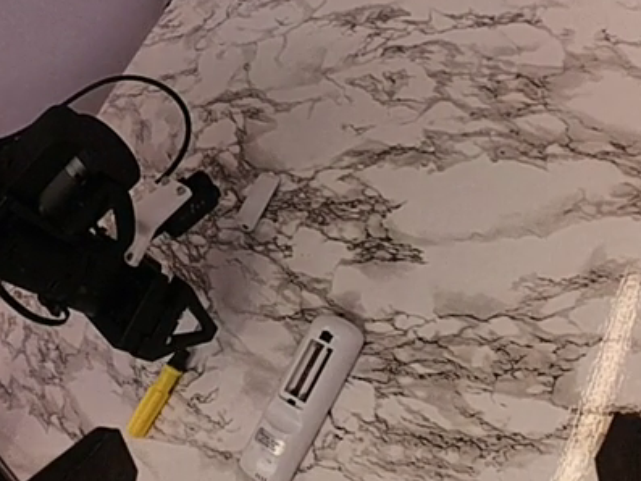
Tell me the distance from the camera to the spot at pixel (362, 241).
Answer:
0.460 m.
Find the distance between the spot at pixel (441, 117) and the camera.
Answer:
0.474 m.
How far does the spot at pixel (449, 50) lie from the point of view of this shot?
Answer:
0.500 m.
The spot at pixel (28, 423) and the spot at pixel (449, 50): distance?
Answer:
0.611 m.
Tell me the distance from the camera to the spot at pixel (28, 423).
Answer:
0.564 m.
